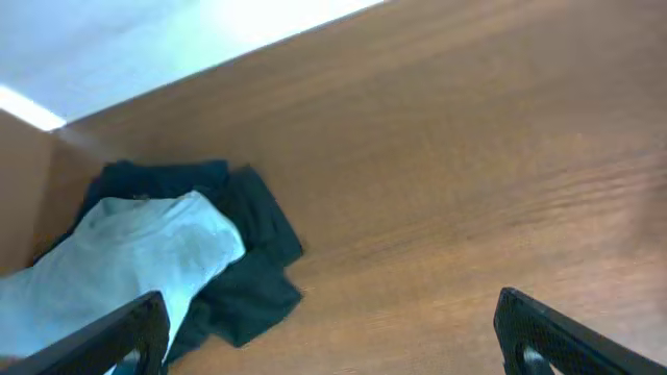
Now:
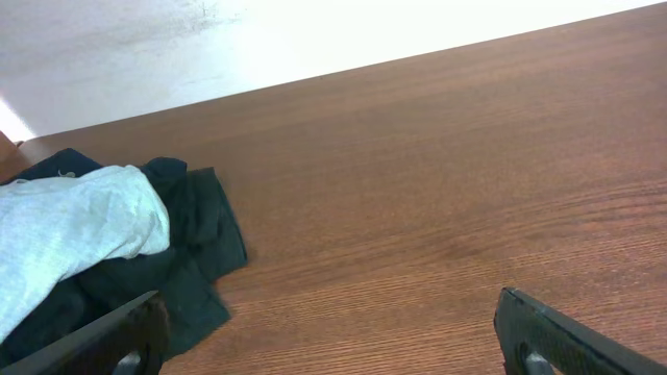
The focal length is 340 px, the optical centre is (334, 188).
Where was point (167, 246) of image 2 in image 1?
[244, 251]
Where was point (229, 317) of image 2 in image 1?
[302, 296]
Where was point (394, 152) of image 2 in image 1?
[404, 135]
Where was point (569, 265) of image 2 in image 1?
[535, 246]
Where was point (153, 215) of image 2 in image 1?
[227, 231]
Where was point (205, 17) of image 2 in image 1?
out of view
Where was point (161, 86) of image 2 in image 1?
[165, 60]
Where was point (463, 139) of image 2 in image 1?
[464, 117]
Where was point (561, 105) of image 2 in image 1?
[556, 69]
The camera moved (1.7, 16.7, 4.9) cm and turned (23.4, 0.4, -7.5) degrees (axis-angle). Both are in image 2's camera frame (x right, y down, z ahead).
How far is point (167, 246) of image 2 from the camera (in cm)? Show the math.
Same point in image 1: (244, 251)
Lens distortion: small
With the camera's turn undone = (244, 251) rotated by (-23.4, -0.4, 7.5) degrees = (206, 400)
Shift in y = 400 - 246 = 154 px
Pixels from centre = 400 - 188 = 212 px
Depth = (focal length * move down - pixels from centre * move ahead) / shift = (340 * 16.7 - 212 * 4.9) / 154 = (5678 - 1038.8) / 154 = 4639.2 / 154 = 30.1 cm
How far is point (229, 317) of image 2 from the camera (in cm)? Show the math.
Same point in image 1: (302, 296)
Lens distortion: small
With the camera's turn undone = (302, 296) rotated by (-23.4, -0.4, 7.5) degrees = (263, 476)
Shift in y = 476 - 317 = 159 px
Pixels from centre = 476 - 188 = 288 px
Depth = (focal length * move down - pixels from centre * move ahead) / shift = (340 * 16.7 - 288 * 4.9) / 159 = (5678 - 1411.2) / 159 = 4266.8 / 159 = 26.8 cm
